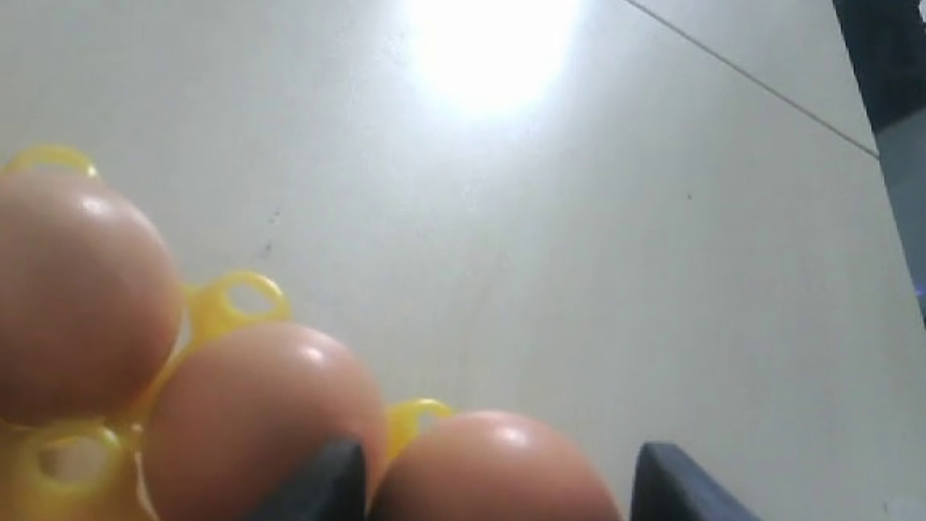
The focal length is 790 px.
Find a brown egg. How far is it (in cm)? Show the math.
Pixel: (90, 291)
Edges: (91, 179), (91, 414)
Span in the image = 414 − 179 = 235 px
Real span ≈ 4.2 cm
Distance from the camera = focal length × real span / span in the image = 790 × 4.2 / 235 = 14.1 cm
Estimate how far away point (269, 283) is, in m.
0.180
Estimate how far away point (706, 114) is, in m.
0.461
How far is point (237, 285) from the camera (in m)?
0.177
